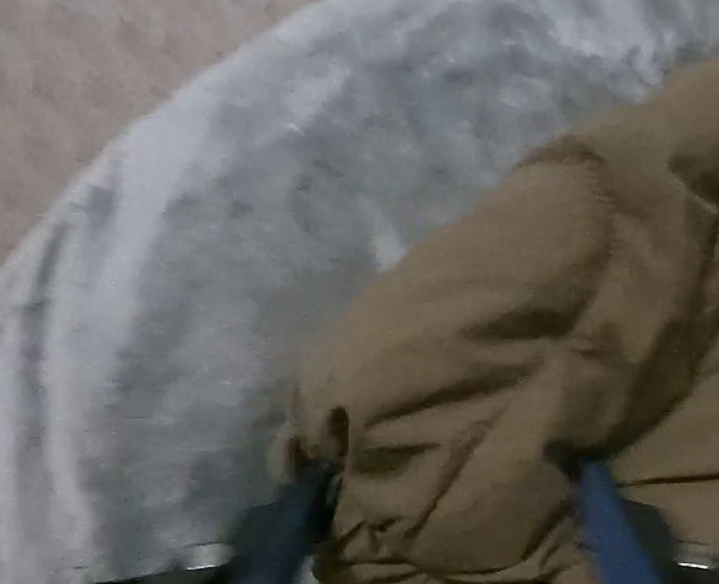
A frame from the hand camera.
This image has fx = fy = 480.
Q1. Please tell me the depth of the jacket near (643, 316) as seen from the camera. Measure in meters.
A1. 0.107 meters

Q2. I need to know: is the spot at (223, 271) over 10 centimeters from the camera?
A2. Yep

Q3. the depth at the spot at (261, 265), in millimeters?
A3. 194 millimeters

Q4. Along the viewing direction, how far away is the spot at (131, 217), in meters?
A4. 0.235 meters

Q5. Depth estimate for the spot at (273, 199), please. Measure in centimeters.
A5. 21.3 centimeters

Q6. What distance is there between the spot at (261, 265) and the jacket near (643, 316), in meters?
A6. 0.143 meters

